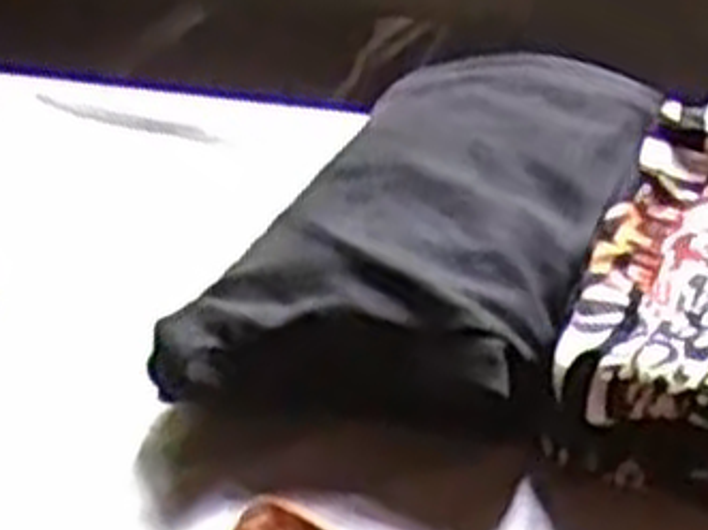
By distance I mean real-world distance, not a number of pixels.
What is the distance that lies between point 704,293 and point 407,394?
130mm

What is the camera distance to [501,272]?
67.5 cm

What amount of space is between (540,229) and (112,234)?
408 millimetres

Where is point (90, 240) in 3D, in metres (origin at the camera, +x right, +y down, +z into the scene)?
(-0.174, -0.016, 1.048)

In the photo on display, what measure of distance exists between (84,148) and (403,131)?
291 mm

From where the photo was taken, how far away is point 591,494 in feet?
2.091

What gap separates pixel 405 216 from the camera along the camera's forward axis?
718 millimetres

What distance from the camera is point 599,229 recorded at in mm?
701

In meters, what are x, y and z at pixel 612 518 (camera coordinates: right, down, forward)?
(0.104, 0.102, 0.642)

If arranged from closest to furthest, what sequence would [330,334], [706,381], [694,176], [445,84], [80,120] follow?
[706,381], [330,334], [694,176], [445,84], [80,120]

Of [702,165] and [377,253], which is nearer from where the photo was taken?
[377,253]

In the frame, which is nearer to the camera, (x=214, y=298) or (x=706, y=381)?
(x=706, y=381)

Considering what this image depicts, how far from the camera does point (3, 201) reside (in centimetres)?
105.7

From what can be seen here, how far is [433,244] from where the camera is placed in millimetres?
693

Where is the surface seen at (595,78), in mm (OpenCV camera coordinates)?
(128, -99, 831)

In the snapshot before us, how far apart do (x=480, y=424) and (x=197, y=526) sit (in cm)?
12.2

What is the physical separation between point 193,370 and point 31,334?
44.7 centimetres

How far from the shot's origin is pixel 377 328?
65.7 cm

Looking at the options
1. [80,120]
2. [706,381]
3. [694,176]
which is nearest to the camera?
[706,381]

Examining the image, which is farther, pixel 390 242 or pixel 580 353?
pixel 390 242

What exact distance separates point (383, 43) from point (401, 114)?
1.727 metres

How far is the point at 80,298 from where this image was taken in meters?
1.069

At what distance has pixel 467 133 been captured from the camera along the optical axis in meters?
0.792
